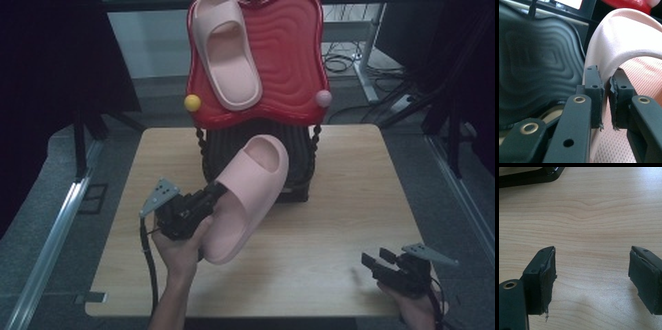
Nearer to camera: the spot at pixel x=601, y=98, or the spot at pixel x=517, y=87?

The spot at pixel x=601, y=98

How far from the camera would you say the spot at pixel x=625, y=120 is (meters)? Round it.

0.08 m

distance camera the spot at pixel x=570, y=110
In meters, please. Round it.

0.07 m

Is the spot at pixel x=587, y=77 further away from the camera than the spot at pixel x=537, y=127?

Yes

What distance separates the spot at pixel x=633, y=94 from the camera (meters)? Round it.

0.08 m

